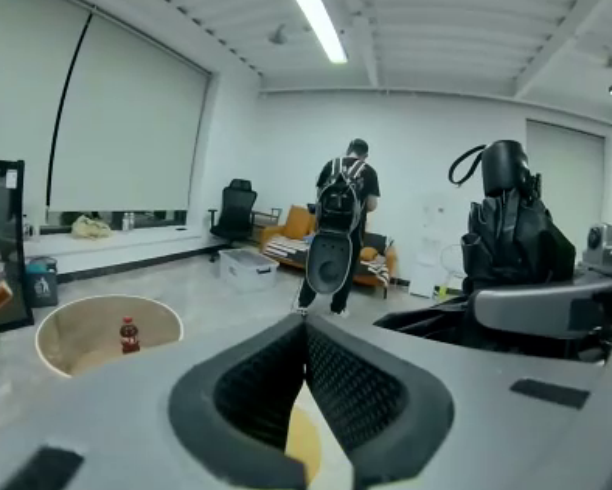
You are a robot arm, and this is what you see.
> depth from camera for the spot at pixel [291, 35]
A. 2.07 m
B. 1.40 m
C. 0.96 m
A
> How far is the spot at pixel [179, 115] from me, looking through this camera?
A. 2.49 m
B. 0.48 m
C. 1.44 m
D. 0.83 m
A
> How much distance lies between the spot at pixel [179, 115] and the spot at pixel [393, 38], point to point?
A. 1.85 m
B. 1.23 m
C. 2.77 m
C
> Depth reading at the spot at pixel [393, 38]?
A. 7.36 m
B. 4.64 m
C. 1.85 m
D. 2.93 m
C
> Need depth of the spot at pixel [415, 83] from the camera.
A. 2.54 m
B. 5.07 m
A
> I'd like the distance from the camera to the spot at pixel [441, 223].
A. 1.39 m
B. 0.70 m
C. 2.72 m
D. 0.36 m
C
